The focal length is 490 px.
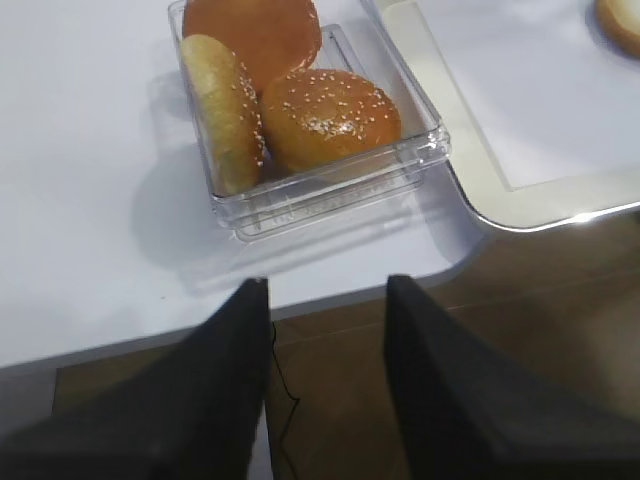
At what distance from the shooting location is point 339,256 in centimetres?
29.3

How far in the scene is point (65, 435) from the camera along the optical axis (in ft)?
0.178

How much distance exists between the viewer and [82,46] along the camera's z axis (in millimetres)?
447

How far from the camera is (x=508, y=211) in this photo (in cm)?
28.9

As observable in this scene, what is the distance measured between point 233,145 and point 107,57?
23.2 centimetres

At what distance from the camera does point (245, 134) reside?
0.924 feet

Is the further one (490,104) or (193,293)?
(490,104)

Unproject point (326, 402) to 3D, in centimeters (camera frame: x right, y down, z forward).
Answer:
(1.1, 37.5, 99.7)

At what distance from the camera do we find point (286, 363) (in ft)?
3.460

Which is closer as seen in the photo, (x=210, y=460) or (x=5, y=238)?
(x=210, y=460)

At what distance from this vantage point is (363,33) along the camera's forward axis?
420 millimetres

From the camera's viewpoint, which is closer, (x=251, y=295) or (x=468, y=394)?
(x=468, y=394)

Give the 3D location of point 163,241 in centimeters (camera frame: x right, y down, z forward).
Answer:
(-10.0, 1.5, 31.2)

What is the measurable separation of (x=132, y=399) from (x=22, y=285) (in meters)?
0.286

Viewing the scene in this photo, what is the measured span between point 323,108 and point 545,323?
945 mm

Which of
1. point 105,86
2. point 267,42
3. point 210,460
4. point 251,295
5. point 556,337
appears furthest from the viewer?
point 556,337

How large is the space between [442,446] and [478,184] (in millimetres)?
247

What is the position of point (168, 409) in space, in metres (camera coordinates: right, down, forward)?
(-0.019, 0.024, 0.062)

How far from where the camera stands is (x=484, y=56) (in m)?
0.387

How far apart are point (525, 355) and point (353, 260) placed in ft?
2.846

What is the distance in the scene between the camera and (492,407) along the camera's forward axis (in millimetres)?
63

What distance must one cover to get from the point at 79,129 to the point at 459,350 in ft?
1.235

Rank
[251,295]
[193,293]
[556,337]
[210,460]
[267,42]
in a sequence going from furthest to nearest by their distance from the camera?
1. [556,337]
2. [267,42]
3. [193,293]
4. [251,295]
5. [210,460]
